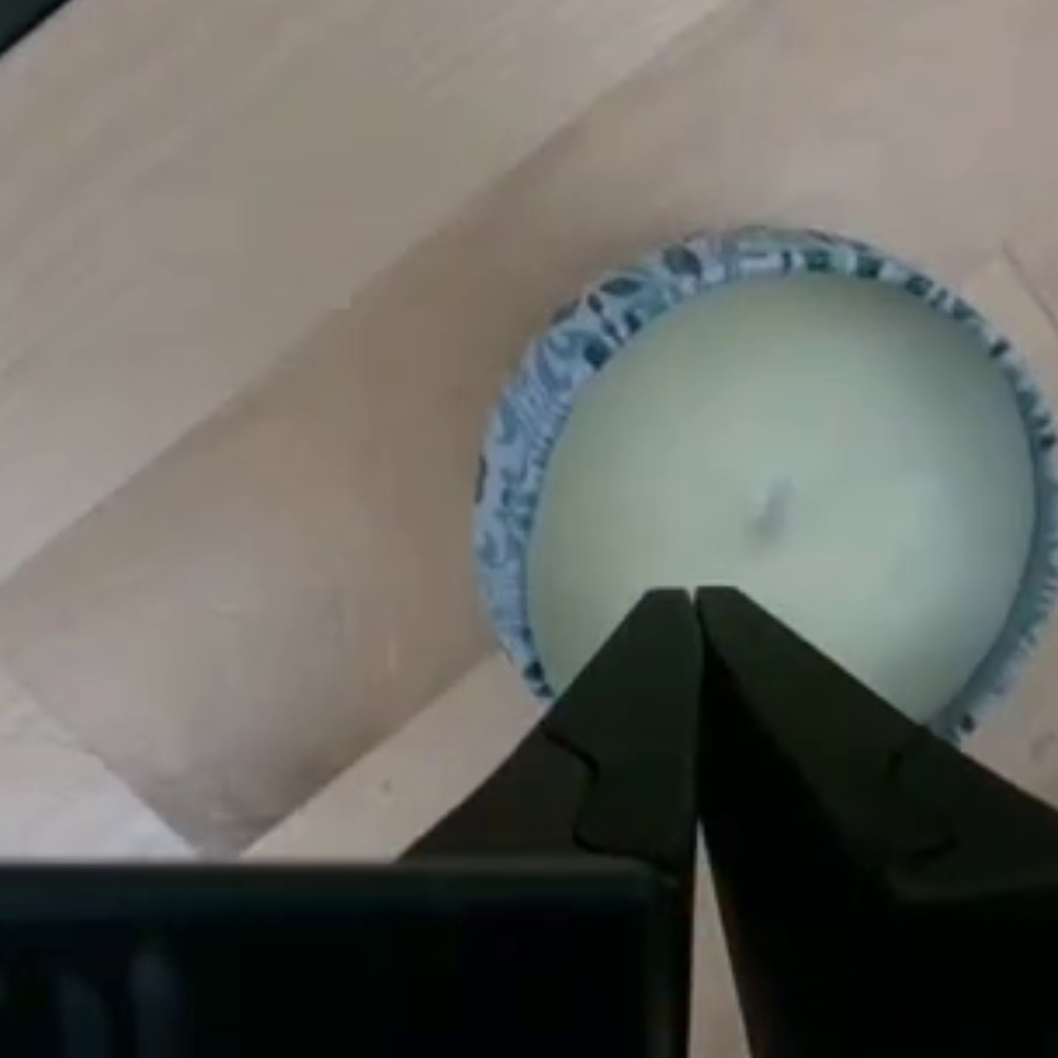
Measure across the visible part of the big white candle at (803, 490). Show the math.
Physical size ≈ 5.3 cm
Edge pixels: (550, 469), (1030, 510)
Size in the image = √((1030 − 550)² + (510 − 469)²) = 482 px
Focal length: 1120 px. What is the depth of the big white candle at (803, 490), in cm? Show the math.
Depth = focal length × physical size ÷ size in the image = 1120 × 5.3 ÷ 482 = 12.3 cm
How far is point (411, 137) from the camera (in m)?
0.133
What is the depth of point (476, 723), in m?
0.148
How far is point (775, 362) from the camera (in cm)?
12.1
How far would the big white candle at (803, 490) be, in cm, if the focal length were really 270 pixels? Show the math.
Depth = focal length × physical size ÷ size in the image = 270 × 5.3 ÷ 482 = 3.0 cm
